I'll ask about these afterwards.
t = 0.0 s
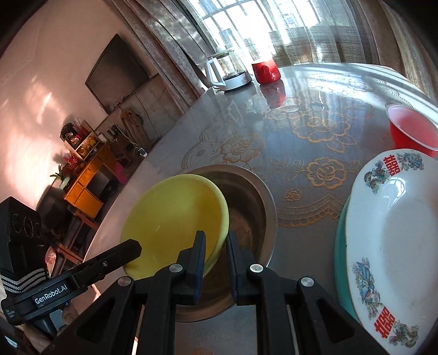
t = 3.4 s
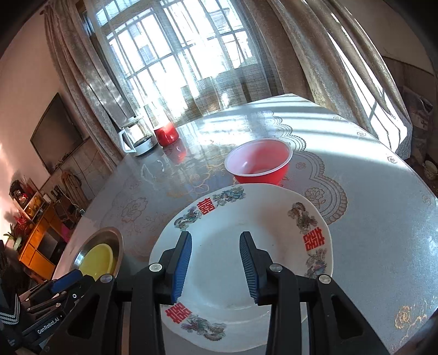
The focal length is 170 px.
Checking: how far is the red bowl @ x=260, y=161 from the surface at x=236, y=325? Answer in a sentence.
Measured point to point, the red bowl @ x=260, y=161 and the surface at x=236, y=325 are 0.277 m apart.
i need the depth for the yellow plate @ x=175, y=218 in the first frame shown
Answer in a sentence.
The estimated depth of the yellow plate @ x=175, y=218 in the first frame shown from the camera is 0.176 m.
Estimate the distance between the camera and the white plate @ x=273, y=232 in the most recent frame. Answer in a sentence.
The range from the camera to the white plate @ x=273, y=232 in the most recent frame is 0.185 m.
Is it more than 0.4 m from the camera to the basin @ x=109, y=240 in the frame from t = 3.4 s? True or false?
false
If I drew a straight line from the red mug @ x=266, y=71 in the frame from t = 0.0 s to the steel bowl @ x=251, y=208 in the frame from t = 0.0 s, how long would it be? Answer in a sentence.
From the red mug @ x=266, y=71 in the frame from t = 0.0 s to the steel bowl @ x=251, y=208 in the frame from t = 0.0 s it is 0.498 m.
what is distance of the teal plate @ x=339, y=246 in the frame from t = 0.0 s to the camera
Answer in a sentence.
The distance from the camera to the teal plate @ x=339, y=246 in the frame from t = 0.0 s is 0.115 m.
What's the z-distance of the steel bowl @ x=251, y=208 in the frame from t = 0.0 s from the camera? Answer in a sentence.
The distance between the camera and the steel bowl @ x=251, y=208 in the frame from t = 0.0 s comes out to 0.168 m.
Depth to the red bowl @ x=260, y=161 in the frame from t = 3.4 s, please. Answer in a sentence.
The red bowl @ x=260, y=161 in the frame from t = 3.4 s lies at roughly 0.315 m from the camera.
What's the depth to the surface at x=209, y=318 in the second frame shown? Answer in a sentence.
The surface at x=209, y=318 in the second frame shown sits 0.123 m from the camera.
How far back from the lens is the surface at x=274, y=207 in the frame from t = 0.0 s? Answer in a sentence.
The camera sees the surface at x=274, y=207 in the frame from t = 0.0 s at a depth of 0.132 m.
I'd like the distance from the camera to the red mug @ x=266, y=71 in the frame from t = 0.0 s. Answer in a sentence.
Along the camera's viewing axis, the red mug @ x=266, y=71 in the frame from t = 0.0 s is 0.427 m out.
